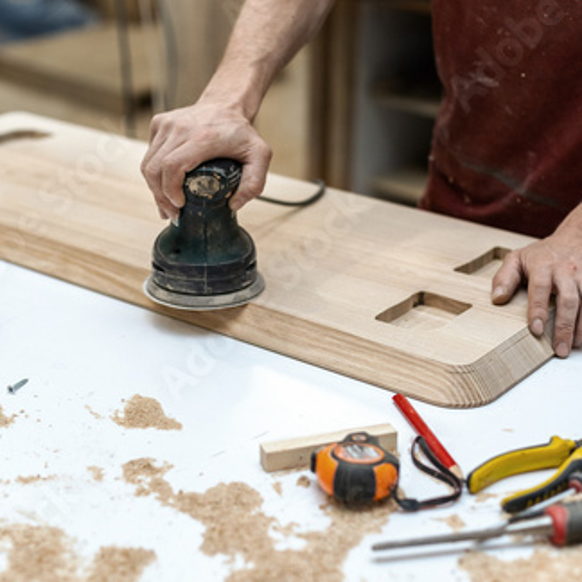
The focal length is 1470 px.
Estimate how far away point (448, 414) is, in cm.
118.7
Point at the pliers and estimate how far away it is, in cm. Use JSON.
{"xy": [545, 460], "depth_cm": 110.4}
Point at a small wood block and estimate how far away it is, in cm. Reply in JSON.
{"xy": [309, 444], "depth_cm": 111.6}
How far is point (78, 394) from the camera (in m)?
1.21
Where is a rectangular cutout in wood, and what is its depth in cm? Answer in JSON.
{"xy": [424, 311], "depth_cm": 132.3}
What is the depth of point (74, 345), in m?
1.29
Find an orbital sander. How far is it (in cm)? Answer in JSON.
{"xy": [205, 246], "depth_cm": 130.1}
